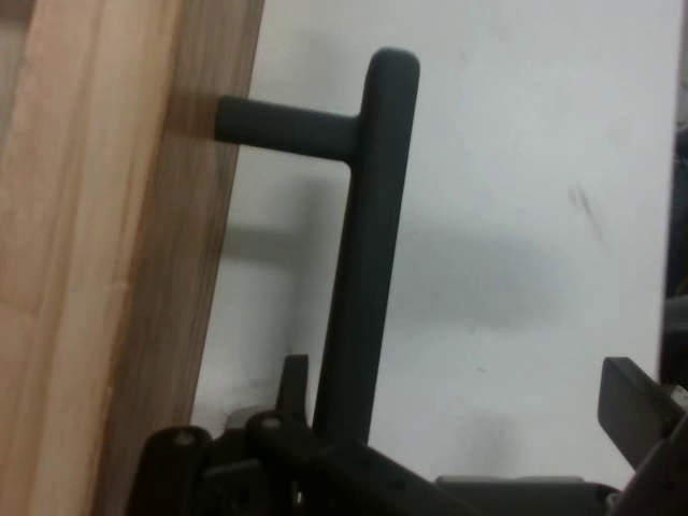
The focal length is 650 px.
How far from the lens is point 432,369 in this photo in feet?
0.82

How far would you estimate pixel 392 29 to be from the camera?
0.27 metres

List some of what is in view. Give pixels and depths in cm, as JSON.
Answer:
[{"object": "black bar handle", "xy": [366, 270], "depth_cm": 16.3}]

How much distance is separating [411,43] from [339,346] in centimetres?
15.3

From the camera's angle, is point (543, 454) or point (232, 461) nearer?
point (232, 461)

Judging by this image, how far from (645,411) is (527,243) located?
120 millimetres

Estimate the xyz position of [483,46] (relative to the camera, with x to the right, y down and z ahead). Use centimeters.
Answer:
(5.7, -8.6, 26.7)

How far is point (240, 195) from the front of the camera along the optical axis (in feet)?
0.84

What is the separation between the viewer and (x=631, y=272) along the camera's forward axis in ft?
0.85

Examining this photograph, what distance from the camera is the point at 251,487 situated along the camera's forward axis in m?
0.12

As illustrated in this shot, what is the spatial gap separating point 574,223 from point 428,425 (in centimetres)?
9.9

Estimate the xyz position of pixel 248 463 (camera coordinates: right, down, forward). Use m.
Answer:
(-0.018, 0.039, 0.122)

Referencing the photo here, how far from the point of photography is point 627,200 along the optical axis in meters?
0.26

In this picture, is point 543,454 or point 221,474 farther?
point 543,454

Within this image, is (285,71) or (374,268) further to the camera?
(285,71)

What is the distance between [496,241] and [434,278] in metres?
0.03

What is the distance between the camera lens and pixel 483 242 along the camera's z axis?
0.26 metres

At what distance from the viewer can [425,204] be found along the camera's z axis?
0.848 ft
